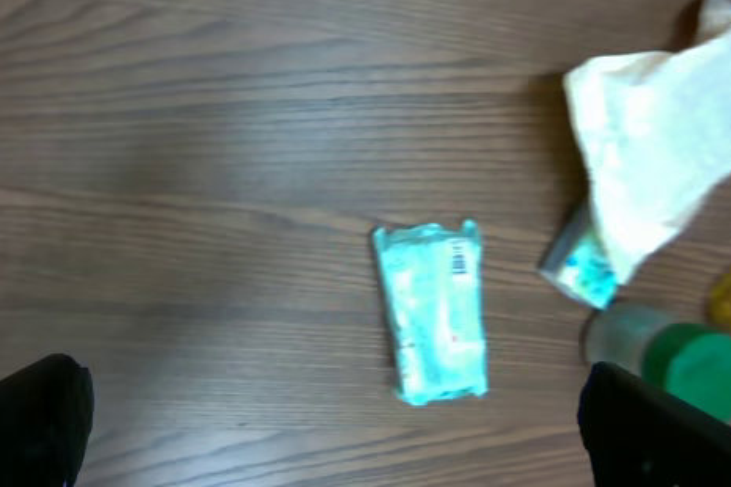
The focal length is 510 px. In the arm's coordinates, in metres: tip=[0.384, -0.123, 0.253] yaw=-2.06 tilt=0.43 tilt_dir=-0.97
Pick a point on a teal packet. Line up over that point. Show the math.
Teal packet: pixel (426, 253)
Where the gripper would land: (247, 224)
Offset right in the picture ≈ 0.122 m
Offset up in the picture ≈ -0.018 m
Picture right, in the arm's axes = (cos(yaw), sin(yaw)) = (cos(-2.06), sin(-2.06)) = (-0.470, -0.883)
Picture up, in the arm's axes = (-sin(yaw), cos(yaw)) = (0.883, -0.470)
Move = offset right × picture right + offset up × picture up = 0.122 × (-0.470, -0.883) + (-0.018) × (0.883, -0.470) = (-0.073, -0.099) m
Goal = tip + move = (0.384, -0.123) + (-0.073, -0.099) = (0.311, -0.222) m
Length of the move = √((-0.073)² + (-0.099)²) = 0.123 m
Already lined up (within 0.02 m)? 0.123 ≥ 0.02, so no
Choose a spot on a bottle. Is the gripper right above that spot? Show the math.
Bottle: pixel (689, 358)
Where the gripper would land: (247, 224)
Offset right in the picture ≈ 0.282 m
Offset up in the picture ≈ -0.081 m
Picture right, in the arm's axes = (cos(yaw), sin(yaw)) = (cos(-2.06), sin(-2.06)) = (-0.470, -0.883)
Picture up, in the arm's axes = (-sin(yaw), cos(yaw)) = (0.883, -0.470)
Move = offset right × picture right + offset up × picture up = 0.282 × (-0.470, -0.883) + (-0.081) × (0.883, -0.470) = (-0.204, -0.211) m
Goal = tip + move = (0.384, -0.123) + (-0.204, -0.211) = (0.180, -0.334) m
Length of the move = √((-0.204)² + (-0.211)²) = 0.293 m
Lined up (within 0.02 m)? 0.293 ≥ 0.02, so no
